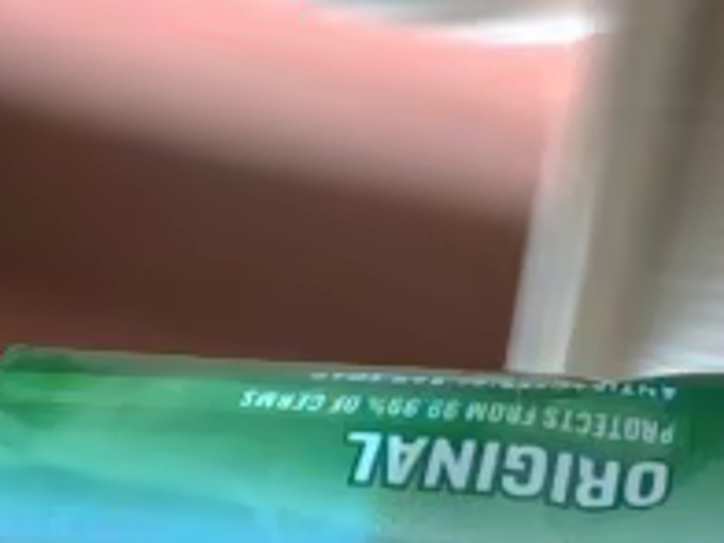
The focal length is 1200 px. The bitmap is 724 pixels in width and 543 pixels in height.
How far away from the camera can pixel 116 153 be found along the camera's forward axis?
300 mm

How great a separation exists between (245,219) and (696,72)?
111 millimetres

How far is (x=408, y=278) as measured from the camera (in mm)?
276

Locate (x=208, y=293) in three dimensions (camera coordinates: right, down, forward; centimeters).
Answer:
(-3.5, 0.5, 29.7)

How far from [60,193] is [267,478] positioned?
24.4cm

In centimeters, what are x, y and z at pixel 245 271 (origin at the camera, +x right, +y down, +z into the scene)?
(-2.6, 0.0, 29.2)

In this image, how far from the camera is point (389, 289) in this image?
0.279 metres

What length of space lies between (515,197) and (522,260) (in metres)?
0.014

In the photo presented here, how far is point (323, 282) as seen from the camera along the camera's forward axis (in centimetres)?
28.5

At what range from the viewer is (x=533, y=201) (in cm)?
26.1

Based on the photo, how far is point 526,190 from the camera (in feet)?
0.858

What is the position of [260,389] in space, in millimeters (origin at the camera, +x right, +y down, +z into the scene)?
(-6, 7, 79)

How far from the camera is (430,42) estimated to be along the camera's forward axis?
0.865ft

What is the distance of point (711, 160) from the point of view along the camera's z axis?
0.805 feet

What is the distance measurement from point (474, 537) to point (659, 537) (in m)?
0.010

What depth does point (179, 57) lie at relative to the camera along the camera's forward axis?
0.288 meters
